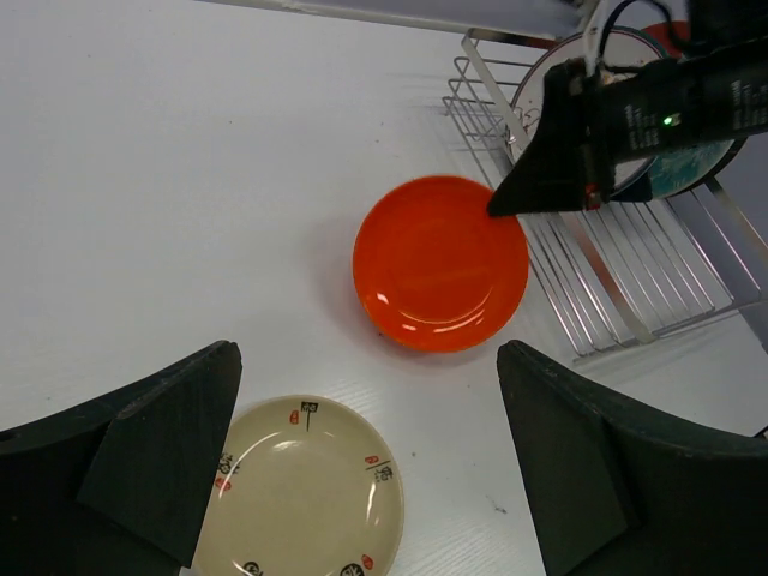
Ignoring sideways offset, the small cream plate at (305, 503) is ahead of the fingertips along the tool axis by 1.3 centimeters.
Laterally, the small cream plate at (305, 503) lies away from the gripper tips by 5.3 centimeters left.
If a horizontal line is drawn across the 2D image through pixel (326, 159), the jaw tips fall below it.
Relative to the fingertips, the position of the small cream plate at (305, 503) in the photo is lower.
